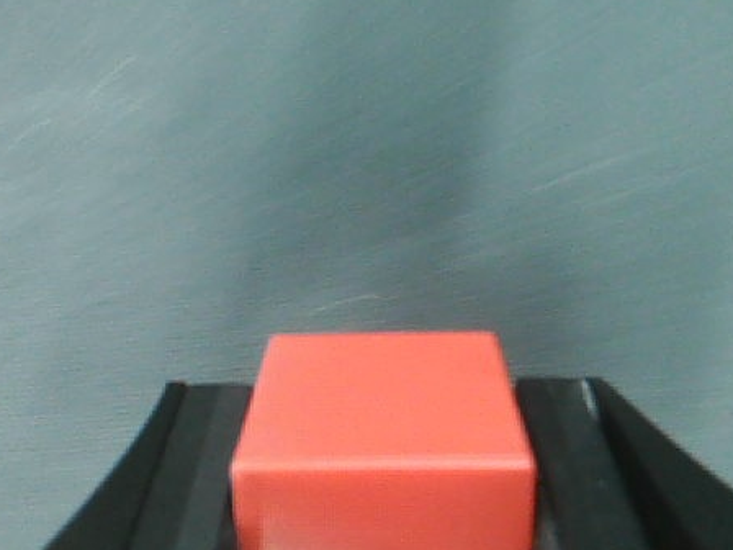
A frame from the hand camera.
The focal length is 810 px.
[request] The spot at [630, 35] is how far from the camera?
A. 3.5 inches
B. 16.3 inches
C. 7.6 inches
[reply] C
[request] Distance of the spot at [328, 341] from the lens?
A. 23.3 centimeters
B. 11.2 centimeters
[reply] B
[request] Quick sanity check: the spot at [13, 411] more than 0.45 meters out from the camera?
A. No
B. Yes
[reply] A
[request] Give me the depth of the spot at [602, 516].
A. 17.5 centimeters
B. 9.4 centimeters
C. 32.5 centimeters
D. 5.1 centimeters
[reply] B
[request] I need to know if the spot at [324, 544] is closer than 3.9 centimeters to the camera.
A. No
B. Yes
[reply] A
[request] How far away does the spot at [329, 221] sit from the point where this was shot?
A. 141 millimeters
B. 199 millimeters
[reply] B
